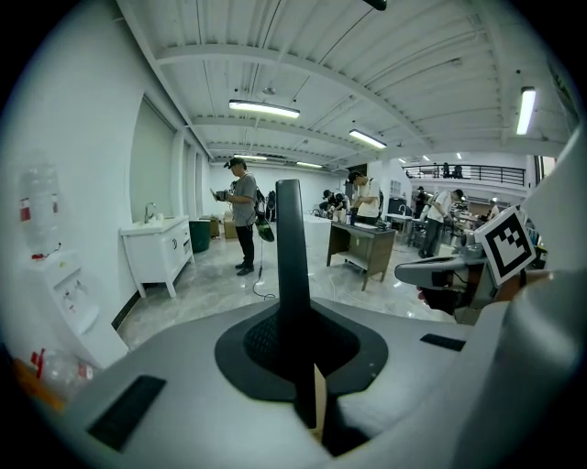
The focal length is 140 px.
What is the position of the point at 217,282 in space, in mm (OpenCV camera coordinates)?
(-988, 692, 1589)

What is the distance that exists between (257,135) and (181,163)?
220.3 cm

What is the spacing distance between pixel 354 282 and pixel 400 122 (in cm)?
301.3

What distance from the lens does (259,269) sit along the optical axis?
2.026m

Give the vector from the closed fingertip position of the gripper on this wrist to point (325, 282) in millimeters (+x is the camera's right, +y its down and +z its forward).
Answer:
(402, 662, 1645)

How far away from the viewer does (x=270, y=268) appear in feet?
6.791

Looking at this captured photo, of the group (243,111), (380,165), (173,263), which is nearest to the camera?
(173,263)

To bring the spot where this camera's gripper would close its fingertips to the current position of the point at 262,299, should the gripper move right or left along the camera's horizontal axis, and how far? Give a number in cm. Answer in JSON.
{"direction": "left", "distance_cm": 35.2}

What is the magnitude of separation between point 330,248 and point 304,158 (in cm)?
412.3

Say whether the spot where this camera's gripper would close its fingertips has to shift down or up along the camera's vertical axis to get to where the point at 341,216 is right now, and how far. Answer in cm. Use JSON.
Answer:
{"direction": "up", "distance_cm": 23.3}

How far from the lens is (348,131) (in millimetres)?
3016

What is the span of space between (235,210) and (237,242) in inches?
68.51

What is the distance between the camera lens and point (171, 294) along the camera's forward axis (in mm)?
1165

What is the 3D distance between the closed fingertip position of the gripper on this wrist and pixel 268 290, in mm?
1612

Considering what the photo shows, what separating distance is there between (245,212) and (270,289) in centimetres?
99.1

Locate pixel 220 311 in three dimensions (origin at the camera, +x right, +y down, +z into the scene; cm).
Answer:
(-71.3, 80.3, 112.8)

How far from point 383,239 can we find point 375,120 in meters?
2.715

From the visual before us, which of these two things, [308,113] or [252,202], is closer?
[252,202]

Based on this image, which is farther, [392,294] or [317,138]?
[317,138]

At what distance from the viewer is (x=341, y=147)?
4.194 m

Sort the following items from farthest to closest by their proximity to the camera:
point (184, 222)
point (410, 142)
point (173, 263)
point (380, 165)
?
point (380, 165), point (410, 142), point (184, 222), point (173, 263)

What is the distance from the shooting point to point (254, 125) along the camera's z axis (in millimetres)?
2627

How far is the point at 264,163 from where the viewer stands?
200.28 inches

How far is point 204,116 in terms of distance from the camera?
217.4cm

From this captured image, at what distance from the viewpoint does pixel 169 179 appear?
213.1 centimetres

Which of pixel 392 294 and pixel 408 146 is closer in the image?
pixel 392 294

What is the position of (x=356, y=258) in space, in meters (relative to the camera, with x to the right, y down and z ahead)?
(0.954, 0.458, 2.003)
